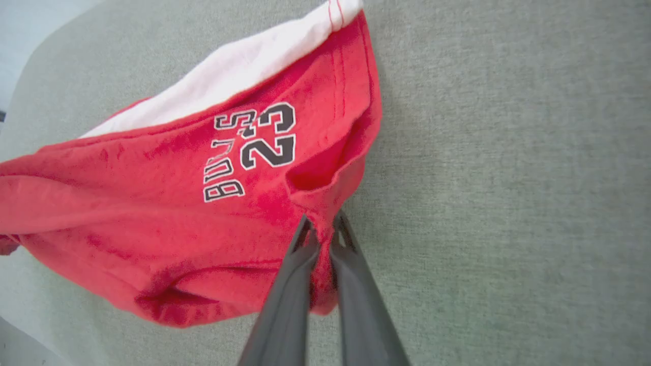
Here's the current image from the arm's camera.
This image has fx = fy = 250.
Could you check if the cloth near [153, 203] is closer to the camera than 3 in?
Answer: no
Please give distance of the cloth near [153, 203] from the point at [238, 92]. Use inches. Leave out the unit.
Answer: 3.6
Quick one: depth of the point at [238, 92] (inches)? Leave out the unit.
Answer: 6.0
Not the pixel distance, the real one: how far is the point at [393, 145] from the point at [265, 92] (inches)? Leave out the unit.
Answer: 3.4
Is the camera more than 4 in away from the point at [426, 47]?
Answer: yes
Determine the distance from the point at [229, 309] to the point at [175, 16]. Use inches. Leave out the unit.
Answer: 10.7
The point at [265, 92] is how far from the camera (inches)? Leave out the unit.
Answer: 6.1
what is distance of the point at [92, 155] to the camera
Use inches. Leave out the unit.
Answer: 6.9
